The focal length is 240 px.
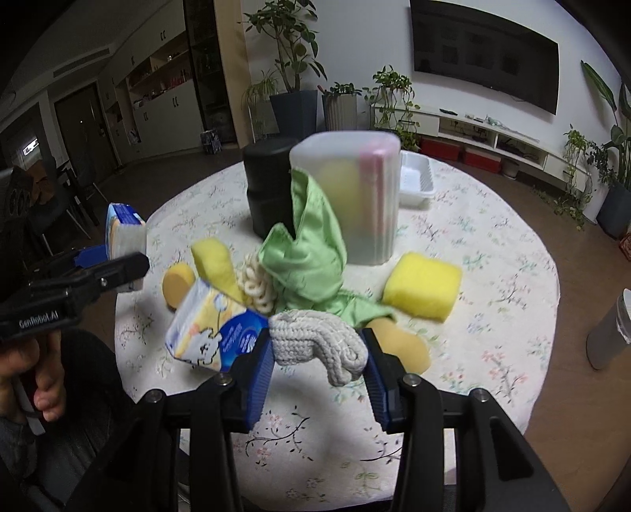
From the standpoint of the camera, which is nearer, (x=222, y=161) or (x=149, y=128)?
(x=222, y=161)

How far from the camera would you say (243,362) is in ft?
0.287

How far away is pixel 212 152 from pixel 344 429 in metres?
2.824

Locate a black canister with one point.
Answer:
[268, 185]

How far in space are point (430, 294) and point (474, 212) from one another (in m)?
0.234

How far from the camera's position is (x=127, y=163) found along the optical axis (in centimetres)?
318.4

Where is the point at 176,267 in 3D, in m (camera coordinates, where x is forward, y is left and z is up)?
(0.227, 0.149, 0.007)

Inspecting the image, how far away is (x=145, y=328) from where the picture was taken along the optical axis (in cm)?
21.6

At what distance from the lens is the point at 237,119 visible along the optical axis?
202.4 cm

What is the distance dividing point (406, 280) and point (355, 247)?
0.213ft

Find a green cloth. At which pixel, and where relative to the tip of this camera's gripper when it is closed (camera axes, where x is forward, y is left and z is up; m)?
[312,252], offset (0.038, 0.004, 0.051)

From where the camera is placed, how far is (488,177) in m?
1.428

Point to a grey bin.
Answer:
(611,327)

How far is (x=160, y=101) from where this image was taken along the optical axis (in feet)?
6.787

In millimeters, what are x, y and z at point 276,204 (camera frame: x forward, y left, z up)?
(262, 45, 78)

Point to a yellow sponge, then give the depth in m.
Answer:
(424, 290), 0.194 m

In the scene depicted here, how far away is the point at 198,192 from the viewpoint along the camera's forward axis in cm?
44.2

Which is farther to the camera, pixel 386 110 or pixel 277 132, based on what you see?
pixel 277 132

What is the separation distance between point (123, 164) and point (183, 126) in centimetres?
235.8

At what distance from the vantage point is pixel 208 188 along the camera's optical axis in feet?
1.465

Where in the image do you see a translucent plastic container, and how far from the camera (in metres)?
(351, 197), 0.209 metres

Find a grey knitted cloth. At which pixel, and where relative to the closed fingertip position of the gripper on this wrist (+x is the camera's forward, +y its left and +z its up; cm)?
(316, 339), offset (-2.4, 0.1, 0.7)

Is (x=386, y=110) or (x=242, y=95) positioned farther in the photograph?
(x=242, y=95)
